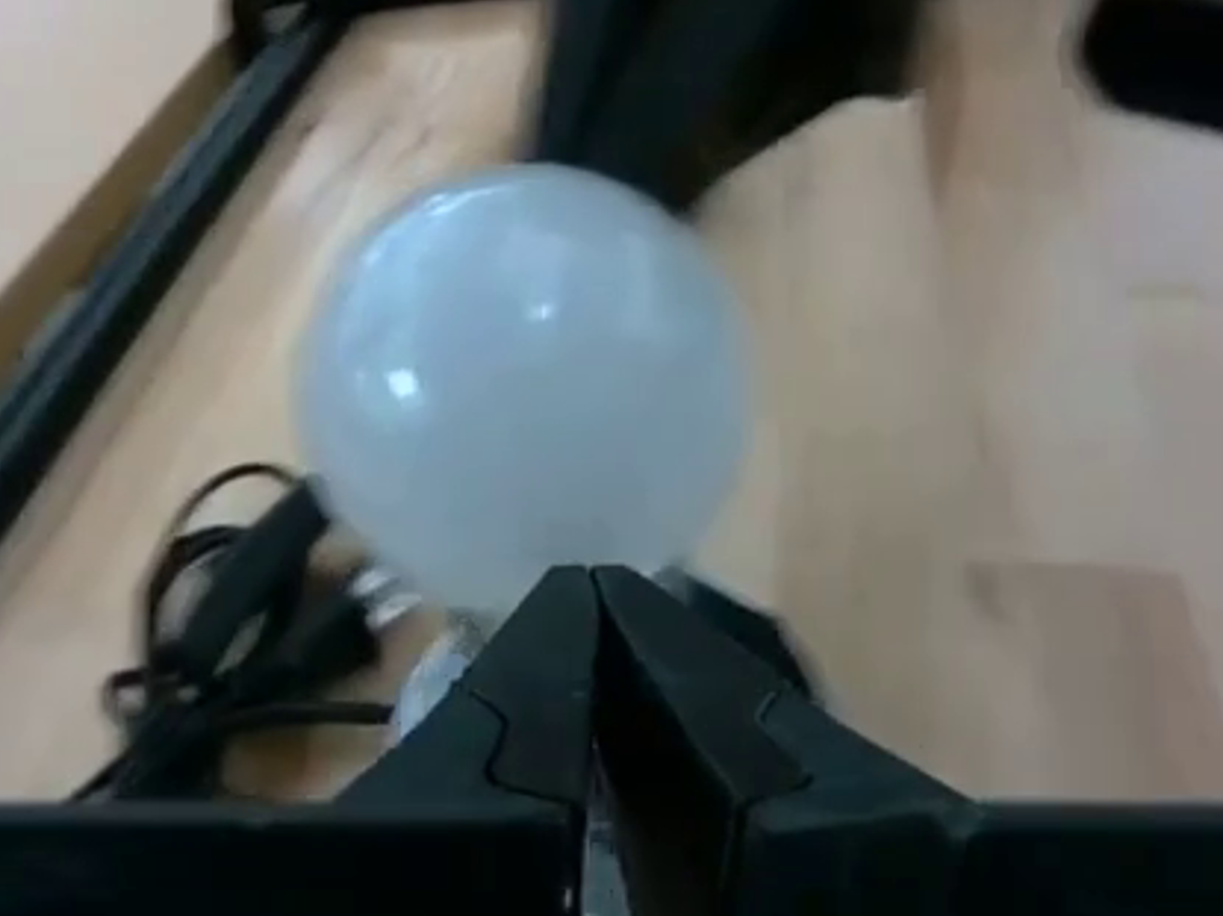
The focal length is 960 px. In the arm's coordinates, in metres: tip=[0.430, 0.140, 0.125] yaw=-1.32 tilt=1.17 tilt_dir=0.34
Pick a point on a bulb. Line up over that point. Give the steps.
Bulb: pixel (526, 384)
Where the gripper would land: below the image
Error right in the image ≈ -0.005 m
Error up in the image ≈ 0.026 m
Image right, in the arm's axes = (cos(yaw), sin(yaw)) = (cos(-1.32), sin(-1.32)) = (0.248, -0.969)
Image up, in the arm's axes = (-sin(yaw), cos(yaw)) = (0.969, 0.248)
Move = error right * image right + error up * image up = -0.005 * (0.248, -0.969) + 0.026 * (0.969, 0.248) = (0.024, 0.011) m
New position = tip + move = (0.430, 0.140) + (0.024, 0.011) = (0.454, 0.151) m
Distance to move = sqrt(0.024^2 + 0.011^2) = 0.026 m
Already lined up (within 0.02 m)? 0.026 >= 0.02, so no
